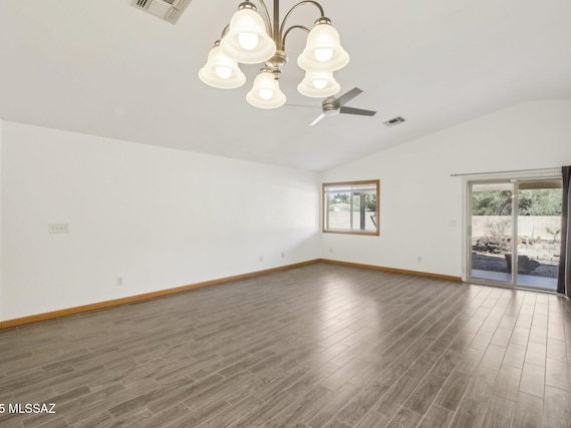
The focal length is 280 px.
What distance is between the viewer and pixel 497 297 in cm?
481

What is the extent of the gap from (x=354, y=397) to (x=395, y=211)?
5221 mm

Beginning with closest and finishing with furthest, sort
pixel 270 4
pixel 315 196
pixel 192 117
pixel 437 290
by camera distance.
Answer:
pixel 270 4 < pixel 192 117 < pixel 437 290 < pixel 315 196

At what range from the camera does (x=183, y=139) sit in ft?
15.7

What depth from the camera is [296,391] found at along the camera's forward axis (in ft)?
7.52

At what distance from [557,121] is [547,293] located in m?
3.02

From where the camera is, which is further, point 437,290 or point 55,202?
point 437,290

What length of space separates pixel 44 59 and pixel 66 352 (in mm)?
2889

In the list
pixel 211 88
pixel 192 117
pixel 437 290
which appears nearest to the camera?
pixel 211 88

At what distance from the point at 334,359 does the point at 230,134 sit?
148 inches

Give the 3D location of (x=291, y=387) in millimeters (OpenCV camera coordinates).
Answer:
(51, 1436, 2345)

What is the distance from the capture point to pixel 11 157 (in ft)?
11.9

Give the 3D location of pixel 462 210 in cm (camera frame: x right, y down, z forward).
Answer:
(365, -6, 580)

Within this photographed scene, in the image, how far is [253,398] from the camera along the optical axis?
7.28ft

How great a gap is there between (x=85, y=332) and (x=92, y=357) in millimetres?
738

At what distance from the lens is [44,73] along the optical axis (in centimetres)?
284

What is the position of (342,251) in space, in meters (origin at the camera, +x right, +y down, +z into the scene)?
(1.58, 1.02, 7.81)

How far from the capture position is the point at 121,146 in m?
4.48

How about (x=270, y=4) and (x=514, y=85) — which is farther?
(x=514, y=85)

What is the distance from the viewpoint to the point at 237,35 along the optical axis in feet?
5.00

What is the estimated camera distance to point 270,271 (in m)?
6.85

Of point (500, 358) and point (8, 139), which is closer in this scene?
point (500, 358)

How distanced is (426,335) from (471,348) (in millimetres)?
446
